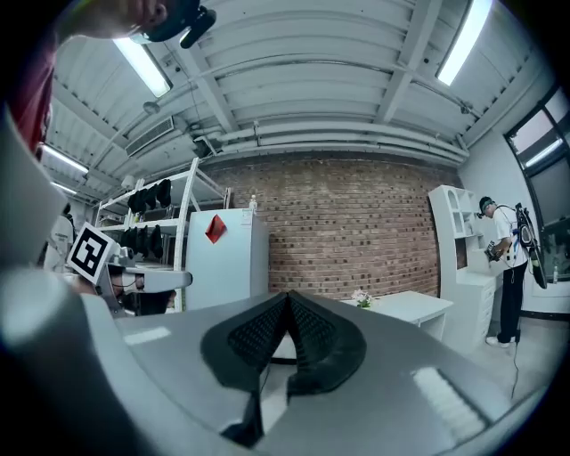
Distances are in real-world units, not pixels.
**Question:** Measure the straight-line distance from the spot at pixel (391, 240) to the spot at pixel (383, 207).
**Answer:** 0.4m

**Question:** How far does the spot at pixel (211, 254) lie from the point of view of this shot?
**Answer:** 0.8m

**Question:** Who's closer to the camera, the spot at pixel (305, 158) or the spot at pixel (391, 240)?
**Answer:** the spot at pixel (391, 240)

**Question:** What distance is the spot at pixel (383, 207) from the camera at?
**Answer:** 1.3m

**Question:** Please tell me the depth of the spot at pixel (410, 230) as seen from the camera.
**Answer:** 1.2m

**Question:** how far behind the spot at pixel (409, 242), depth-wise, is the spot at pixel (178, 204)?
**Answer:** 0.3m

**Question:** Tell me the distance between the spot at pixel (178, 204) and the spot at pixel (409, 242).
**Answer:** 3.0m

